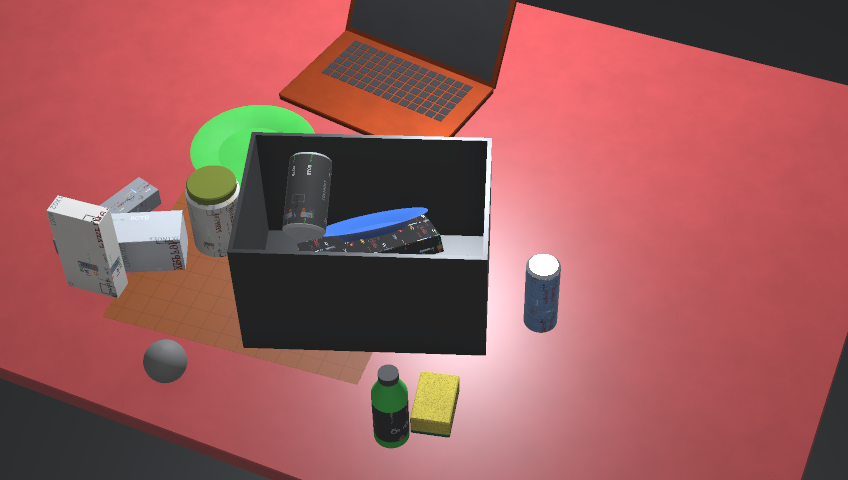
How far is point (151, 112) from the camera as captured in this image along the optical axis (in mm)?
2668

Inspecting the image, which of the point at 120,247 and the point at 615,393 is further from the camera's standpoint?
the point at 120,247

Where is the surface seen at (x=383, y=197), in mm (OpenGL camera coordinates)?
(-66, 70, -2378)

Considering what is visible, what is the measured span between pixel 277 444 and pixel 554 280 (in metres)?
0.482

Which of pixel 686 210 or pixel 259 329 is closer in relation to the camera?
pixel 259 329

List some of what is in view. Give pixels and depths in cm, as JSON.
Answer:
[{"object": "ball", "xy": [165, 361], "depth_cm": 218.9}, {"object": "can", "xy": [307, 195], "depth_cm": 219.3}]

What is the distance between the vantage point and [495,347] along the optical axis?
7.451 feet

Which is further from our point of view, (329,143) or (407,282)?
(329,143)

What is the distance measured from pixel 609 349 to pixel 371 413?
387mm

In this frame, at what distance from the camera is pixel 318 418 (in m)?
2.183

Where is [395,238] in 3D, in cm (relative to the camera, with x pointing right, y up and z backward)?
(-4.4, 0.2, -226.2)

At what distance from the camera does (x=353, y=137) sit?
228.5 cm

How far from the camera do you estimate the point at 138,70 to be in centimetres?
275.1

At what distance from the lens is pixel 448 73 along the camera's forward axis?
106.65 inches

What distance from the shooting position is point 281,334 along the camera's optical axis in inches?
88.61

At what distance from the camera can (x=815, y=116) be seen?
2.625 meters

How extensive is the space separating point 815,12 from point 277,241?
7.485ft

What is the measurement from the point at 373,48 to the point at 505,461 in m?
0.962
